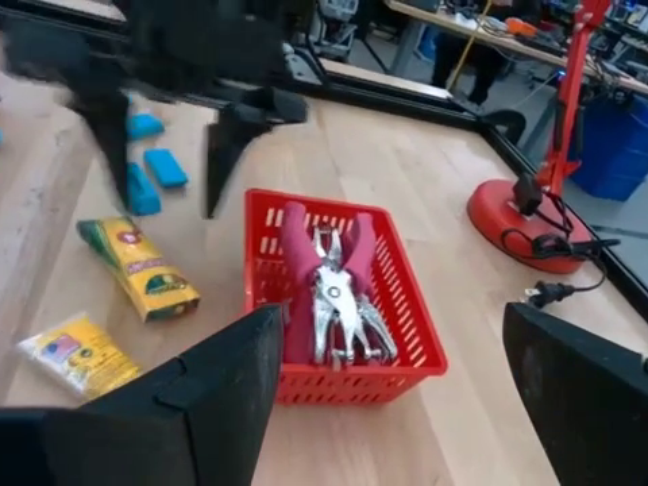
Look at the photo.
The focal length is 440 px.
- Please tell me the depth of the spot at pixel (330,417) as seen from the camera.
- Approximately 263 mm.
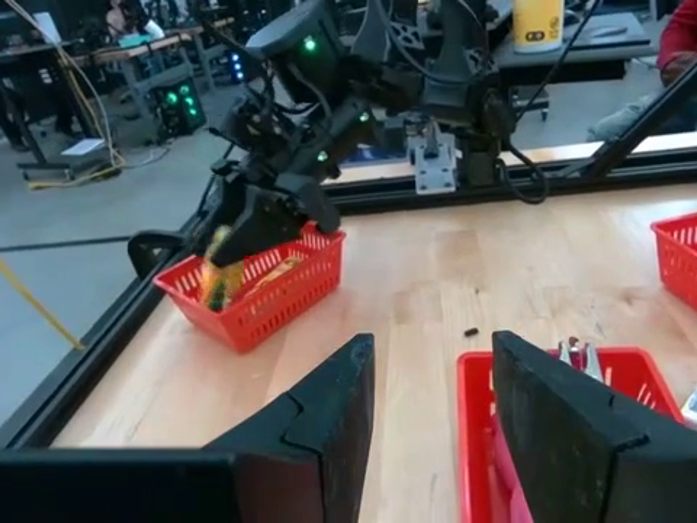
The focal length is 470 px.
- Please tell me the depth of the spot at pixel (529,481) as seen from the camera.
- Approximately 83 mm.
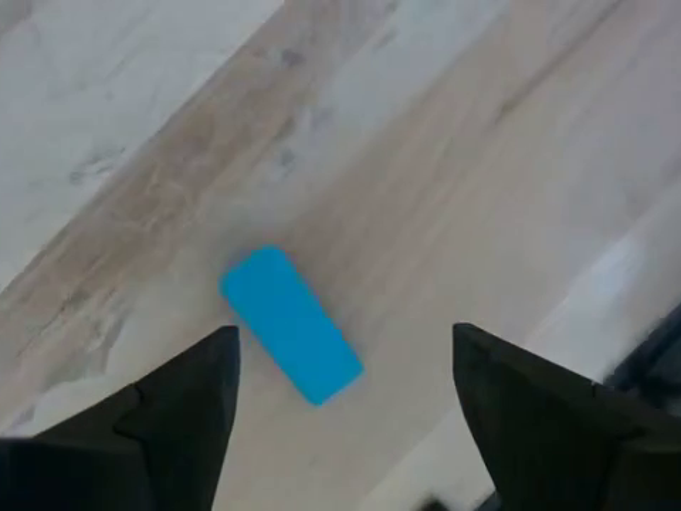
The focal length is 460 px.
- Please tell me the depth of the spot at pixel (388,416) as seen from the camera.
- Approximately 184 mm.
